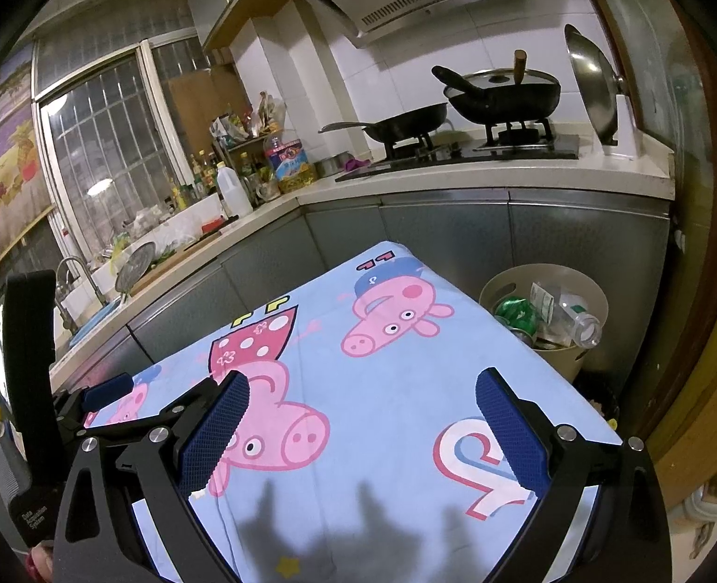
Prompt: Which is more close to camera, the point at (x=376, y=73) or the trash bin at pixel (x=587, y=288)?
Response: The trash bin at pixel (x=587, y=288).

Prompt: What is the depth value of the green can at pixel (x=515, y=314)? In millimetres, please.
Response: Around 425 millimetres.

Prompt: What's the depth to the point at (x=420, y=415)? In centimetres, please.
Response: Around 28 centimetres.

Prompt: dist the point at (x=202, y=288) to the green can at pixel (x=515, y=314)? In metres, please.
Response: Around 0.89 metres.

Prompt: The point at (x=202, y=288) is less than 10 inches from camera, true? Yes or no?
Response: No.

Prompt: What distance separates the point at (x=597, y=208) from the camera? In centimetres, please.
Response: Around 39 centimetres.

